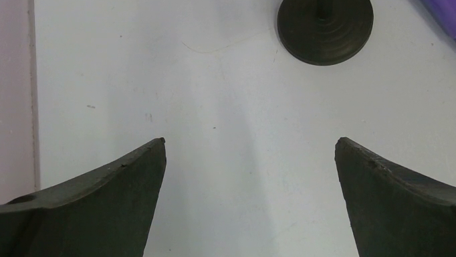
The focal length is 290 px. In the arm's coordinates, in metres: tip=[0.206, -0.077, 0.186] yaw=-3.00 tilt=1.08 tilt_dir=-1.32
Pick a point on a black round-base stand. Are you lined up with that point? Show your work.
Black round-base stand: at (325, 17)
Where the gripper would land if lowered vertically: (286, 156)
Gap right in the image ~ 0.051 m
Gap up in the image ~ 0.150 m
Image right, in the arm's axes = (cos(yaw), sin(yaw)) = (cos(-3.00), sin(-3.00)) = (-0.990, -0.141)
Image up, in the arm's axes = (-sin(yaw), cos(yaw)) = (0.141, -0.990)
Move = gap right * image right + gap up * image up = 0.051 * (-0.990, -0.141) + 0.150 * (0.141, -0.990) = (-0.029, -0.156) m
New position = tip + move = (0.206, -0.077) + (-0.029, -0.156) = (0.177, -0.233) m
Length of the move = sqrt((-0.029)**2 + (-0.156)**2) = 0.159 m
Lined up (within 0.02 m)? 0.159 >= 0.02, so no
